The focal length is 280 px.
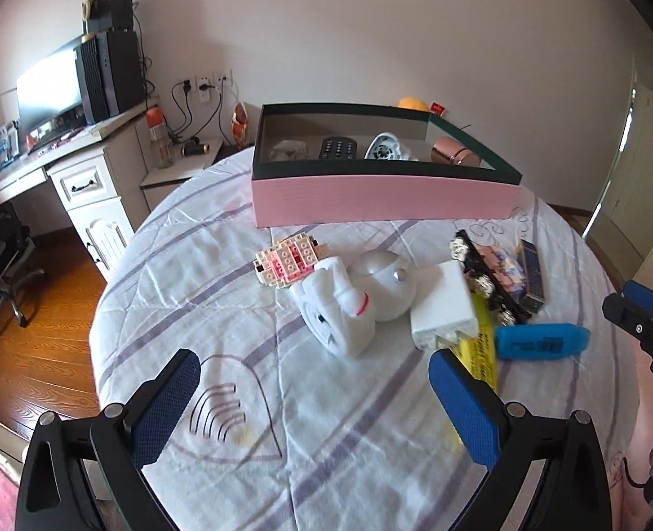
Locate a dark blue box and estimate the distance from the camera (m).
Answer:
(530, 276), 0.188 m

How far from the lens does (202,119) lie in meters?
1.07

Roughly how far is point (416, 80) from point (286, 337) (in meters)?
1.43

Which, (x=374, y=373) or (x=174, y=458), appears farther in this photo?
(x=374, y=373)

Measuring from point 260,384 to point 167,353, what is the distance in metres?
0.06

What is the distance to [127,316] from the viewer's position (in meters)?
0.15

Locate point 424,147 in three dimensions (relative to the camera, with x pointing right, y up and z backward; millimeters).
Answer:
(164, 194, -407)

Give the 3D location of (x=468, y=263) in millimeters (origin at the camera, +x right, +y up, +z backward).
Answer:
(95, 2, -168)

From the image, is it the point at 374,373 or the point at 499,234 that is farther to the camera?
the point at 499,234

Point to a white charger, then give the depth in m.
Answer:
(442, 308), 0.148 m

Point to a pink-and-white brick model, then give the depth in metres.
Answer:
(290,261), 0.160 metres

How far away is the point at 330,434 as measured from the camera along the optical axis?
0.12 m

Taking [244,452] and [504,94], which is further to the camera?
[504,94]

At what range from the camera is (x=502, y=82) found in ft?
3.60

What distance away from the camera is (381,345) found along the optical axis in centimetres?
15.5

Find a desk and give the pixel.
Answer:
(47, 160)

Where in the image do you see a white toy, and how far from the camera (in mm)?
[350, 303], 129 mm

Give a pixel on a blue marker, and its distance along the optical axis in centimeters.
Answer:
(541,342), 14.0 centimeters

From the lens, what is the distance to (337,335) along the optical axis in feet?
0.43

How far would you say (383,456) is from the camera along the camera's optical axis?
0.352 feet

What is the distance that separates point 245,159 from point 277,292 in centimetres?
23.0

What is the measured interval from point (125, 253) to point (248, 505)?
0.22m

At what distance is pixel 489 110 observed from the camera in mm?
1228
